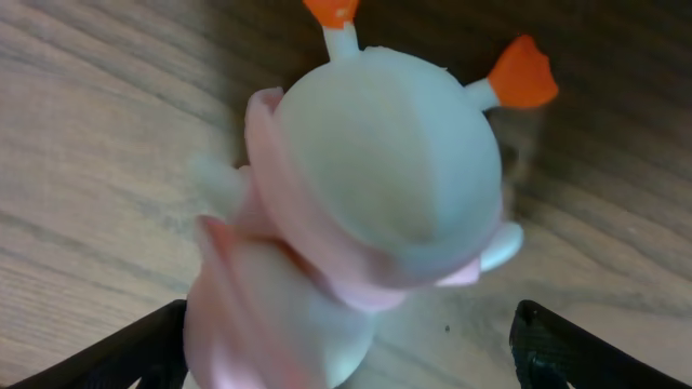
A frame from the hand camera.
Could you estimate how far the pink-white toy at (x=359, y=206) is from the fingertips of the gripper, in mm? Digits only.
40

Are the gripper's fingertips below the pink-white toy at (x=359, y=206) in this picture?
yes

